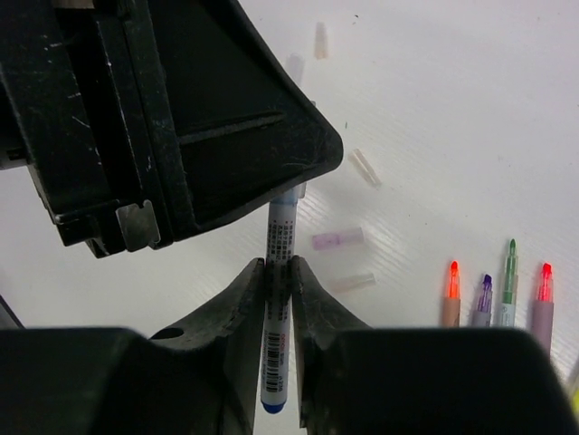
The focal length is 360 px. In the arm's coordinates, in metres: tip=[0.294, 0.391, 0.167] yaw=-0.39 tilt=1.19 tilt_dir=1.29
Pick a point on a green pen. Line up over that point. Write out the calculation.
Green pen: pixel (511, 278)
Where the gripper would land: (278, 266)
Offset right in the image ≈ 0.125 m
Offset up in the image ≈ 0.006 m (measured in the arm's xy plane; from this camera angle, the point appears below the landing spot)
Image right, in the arm's axes = (cos(yaw), sin(yaw)) = (cos(-0.39), sin(-0.39)) = (0.925, -0.380)
Image up, in the arm's axes = (-sin(yaw), cos(yaw)) = (0.380, 0.925)
Move = offset right × image right + offset up × image up = 0.125 × (0.925, -0.380) + 0.006 × (0.380, 0.925) = (0.118, -0.042) m
Goal = tip + move = (0.294, 0.391) + (0.118, -0.042) = (0.412, 0.349) m
Distance to move = √(0.118² + (-0.042)²) = 0.125 m
Lined up to begin with (within 0.02 m)? 0.125 ≥ 0.02, so no
